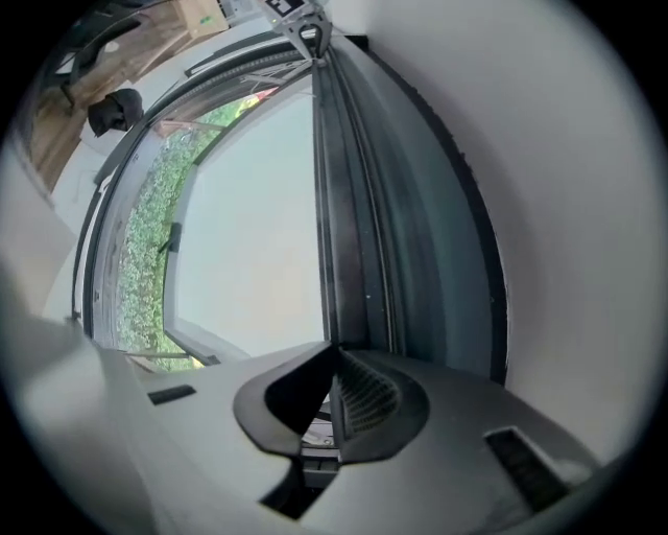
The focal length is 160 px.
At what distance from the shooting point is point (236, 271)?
1.026ft

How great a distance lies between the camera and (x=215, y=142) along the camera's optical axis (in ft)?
1.601

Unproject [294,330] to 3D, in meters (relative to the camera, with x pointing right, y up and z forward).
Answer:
(-0.063, -0.106, 0.234)

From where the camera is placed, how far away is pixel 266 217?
0.996 ft

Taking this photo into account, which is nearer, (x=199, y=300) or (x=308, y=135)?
(x=308, y=135)

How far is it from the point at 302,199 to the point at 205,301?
0.371 m

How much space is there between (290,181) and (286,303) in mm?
238

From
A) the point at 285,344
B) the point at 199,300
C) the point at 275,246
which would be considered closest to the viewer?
the point at 285,344

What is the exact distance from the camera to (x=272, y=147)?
13.66 inches

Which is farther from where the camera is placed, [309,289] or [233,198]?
[233,198]

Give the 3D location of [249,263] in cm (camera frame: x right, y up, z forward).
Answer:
(-17.3, -0.1, 29.9)

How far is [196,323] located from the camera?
1.164 ft

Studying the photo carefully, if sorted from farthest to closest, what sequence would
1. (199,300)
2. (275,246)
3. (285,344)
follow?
(199,300) > (275,246) > (285,344)

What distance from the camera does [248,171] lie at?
0.365m

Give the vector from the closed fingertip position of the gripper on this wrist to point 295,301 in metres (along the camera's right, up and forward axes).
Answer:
(-0.054, -0.007, 0.136)

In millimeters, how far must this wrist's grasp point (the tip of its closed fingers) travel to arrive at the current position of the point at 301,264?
159

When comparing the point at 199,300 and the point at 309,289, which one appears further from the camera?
the point at 199,300

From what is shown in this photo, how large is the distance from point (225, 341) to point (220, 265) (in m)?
0.179

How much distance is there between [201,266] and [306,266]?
36.5 centimetres

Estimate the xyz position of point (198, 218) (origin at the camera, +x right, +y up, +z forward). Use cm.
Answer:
(-47.8, 15.7, 44.3)

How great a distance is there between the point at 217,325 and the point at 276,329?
0.639ft

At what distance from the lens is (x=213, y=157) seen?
52.6cm

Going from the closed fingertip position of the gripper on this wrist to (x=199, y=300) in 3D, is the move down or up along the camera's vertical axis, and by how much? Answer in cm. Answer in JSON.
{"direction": "down", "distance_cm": 5.2}

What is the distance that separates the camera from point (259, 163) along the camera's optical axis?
0.354m

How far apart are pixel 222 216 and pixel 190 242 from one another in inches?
8.67

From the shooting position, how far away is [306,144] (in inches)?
11.75
